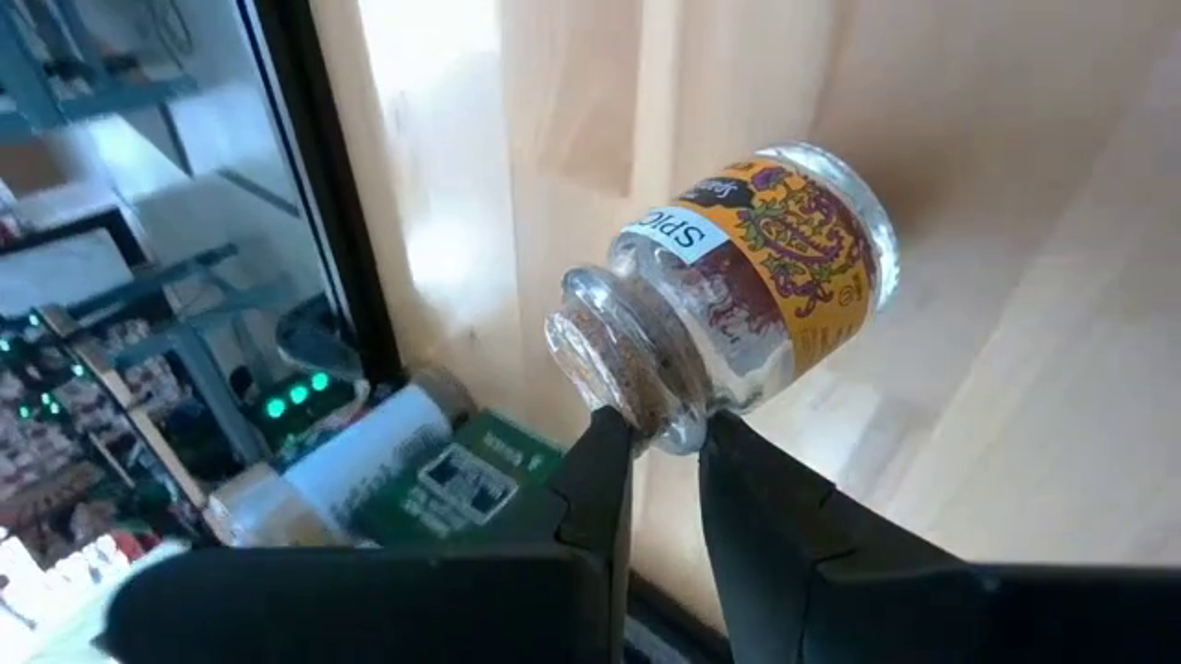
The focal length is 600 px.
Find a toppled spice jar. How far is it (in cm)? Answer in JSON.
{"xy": [748, 277], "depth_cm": 10.4}
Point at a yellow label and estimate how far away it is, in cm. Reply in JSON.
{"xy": [785, 220], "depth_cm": 10.9}
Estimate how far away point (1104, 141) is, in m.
0.099
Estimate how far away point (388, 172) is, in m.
0.240
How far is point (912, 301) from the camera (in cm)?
13.3
